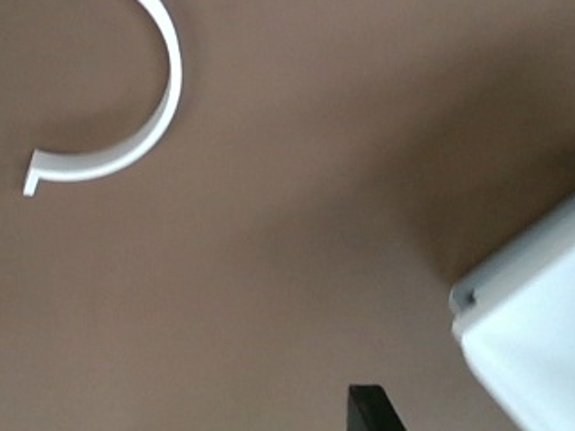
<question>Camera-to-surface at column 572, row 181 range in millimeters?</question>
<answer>596</answer>
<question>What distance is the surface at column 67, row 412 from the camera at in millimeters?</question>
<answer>620</answer>
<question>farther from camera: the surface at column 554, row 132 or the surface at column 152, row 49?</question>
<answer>surface at column 554, row 132</answer>
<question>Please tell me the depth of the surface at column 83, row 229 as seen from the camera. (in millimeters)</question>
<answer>532</answer>
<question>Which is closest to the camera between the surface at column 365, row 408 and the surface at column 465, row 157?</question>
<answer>surface at column 365, row 408</answer>
